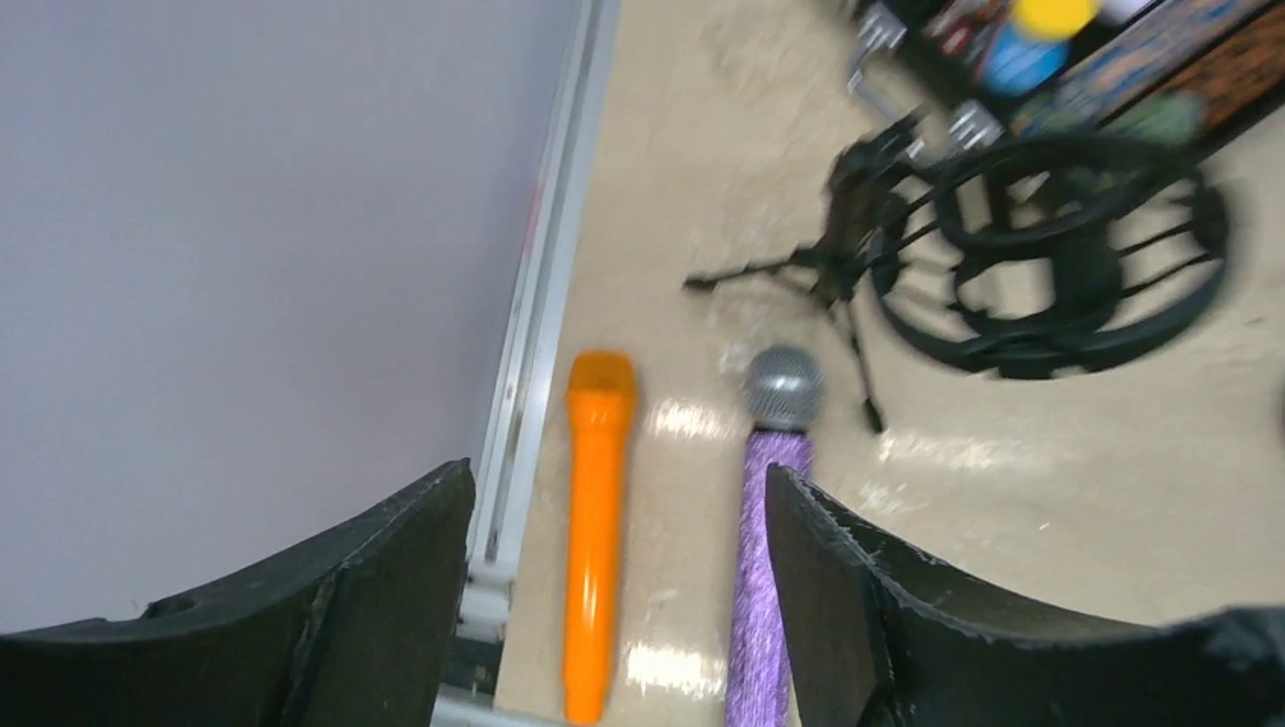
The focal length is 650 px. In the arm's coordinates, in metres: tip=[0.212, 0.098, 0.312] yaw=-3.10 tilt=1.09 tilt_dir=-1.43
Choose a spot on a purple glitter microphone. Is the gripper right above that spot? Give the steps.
Purple glitter microphone: at (782, 382)
Spot straight below the gripper: (717, 512)
Offset right in the picture ≈ 0.044 m
Offset up in the picture ≈ 0.075 m
Picture right, in the arm's axes = (cos(yaw), sin(yaw)) = (cos(-3.10), sin(-3.10)) = (-0.999, -0.042)
Picture up, in the arm's axes = (-sin(yaw), cos(yaw)) = (0.042, -0.999)
Move = offset right · picture right + offset up · picture up = 0.044 · (-0.999, -0.042) + 0.075 · (0.042, -0.999) = (-0.041, -0.077) m
Goal = tip + move = (0.212, 0.098) + (-0.041, -0.077) = (0.171, 0.021) m
Length of the move = √((-0.041)² + (-0.077)²) = 0.087 m
Lined up (within 0.02 m)? 0.087 ≥ 0.02, so no
